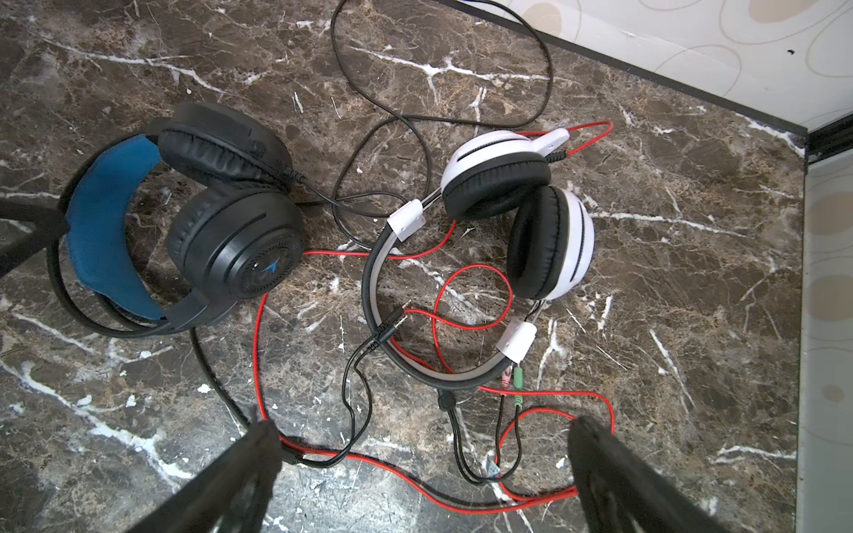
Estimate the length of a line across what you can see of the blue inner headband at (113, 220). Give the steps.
Real span ≈ 13.1 cm
Edges: (112, 146), (115, 302)
Apparent span = √((115 − 112)² + (302 − 146)²) = 156 px
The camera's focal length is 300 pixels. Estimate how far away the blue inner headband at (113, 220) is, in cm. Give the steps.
Distance from the camera = focal length × real span / apparent span = 300 × 13.1 / 156 = 25.2 cm
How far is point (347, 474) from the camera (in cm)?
27.9
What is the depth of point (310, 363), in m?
0.29
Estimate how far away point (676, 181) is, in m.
0.37
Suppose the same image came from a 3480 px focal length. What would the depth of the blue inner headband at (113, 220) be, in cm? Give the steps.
Distance from the camera = focal length × real span / apparent span = 3480 × 13.1 / 156 = 292.2 cm
